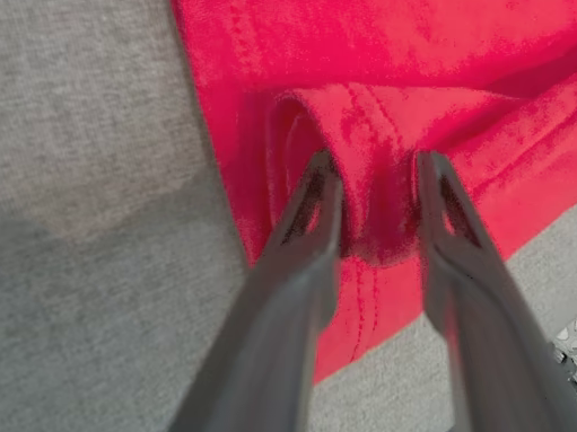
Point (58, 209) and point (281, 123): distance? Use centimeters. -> 4.4
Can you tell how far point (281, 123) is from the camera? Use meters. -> 0.112
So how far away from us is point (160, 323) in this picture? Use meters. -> 0.120
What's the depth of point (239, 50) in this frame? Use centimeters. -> 10.9
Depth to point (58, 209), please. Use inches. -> 4.0
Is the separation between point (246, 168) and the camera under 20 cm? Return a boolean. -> True
